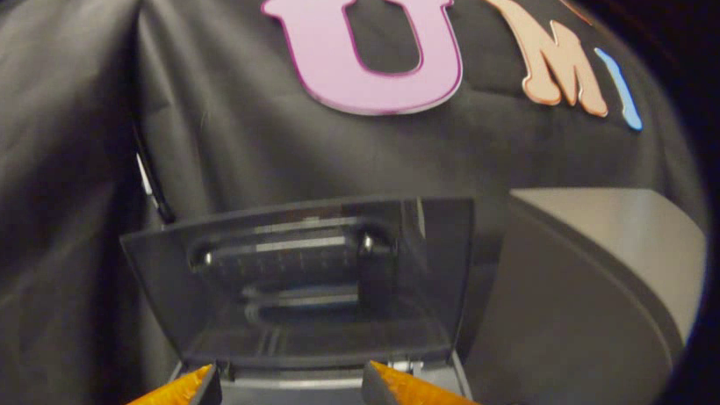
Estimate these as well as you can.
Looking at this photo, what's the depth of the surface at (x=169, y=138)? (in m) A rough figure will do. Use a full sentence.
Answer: The distance from the camera to the surface at (x=169, y=138) is 0.37 metres.
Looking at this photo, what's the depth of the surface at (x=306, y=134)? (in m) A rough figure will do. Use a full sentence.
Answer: The distance from the camera to the surface at (x=306, y=134) is 0.44 metres.
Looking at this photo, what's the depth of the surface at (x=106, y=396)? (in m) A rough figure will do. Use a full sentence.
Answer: The distance from the camera to the surface at (x=106, y=396) is 0.17 metres.
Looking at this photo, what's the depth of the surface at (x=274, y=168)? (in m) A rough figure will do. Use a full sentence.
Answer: The distance from the camera to the surface at (x=274, y=168) is 0.45 metres.
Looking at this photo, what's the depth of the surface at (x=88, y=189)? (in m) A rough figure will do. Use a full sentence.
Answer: The distance from the camera to the surface at (x=88, y=189) is 0.24 metres.
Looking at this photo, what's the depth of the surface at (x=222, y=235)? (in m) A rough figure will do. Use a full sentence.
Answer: The distance from the camera to the surface at (x=222, y=235) is 0.23 metres.
